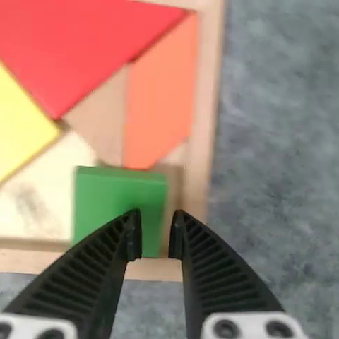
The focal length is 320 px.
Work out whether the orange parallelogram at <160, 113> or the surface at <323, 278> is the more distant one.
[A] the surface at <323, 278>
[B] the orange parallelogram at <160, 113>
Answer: A
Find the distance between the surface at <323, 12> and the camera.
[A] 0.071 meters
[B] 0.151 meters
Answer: B
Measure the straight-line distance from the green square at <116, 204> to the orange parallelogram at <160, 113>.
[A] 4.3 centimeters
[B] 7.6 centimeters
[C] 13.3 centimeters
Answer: A
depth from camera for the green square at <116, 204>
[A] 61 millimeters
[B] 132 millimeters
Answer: B
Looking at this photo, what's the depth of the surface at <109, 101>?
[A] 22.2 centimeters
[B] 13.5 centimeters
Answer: B
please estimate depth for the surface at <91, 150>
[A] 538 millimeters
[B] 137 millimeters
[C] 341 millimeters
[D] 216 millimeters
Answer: B
